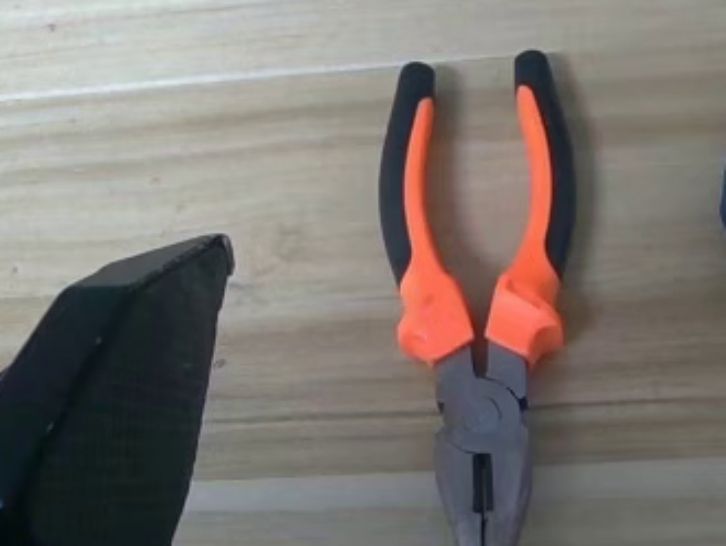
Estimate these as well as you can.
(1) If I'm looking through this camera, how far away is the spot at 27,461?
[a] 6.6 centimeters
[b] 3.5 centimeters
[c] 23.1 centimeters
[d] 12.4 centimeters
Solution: a
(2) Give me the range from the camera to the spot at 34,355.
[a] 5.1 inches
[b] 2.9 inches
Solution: b
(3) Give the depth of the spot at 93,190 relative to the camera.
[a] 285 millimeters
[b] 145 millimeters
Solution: a
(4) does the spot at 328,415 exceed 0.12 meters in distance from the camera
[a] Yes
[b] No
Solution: a
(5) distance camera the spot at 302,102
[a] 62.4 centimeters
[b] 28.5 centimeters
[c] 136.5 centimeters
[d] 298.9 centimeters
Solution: b
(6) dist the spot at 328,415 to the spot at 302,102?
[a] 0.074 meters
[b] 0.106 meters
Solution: b
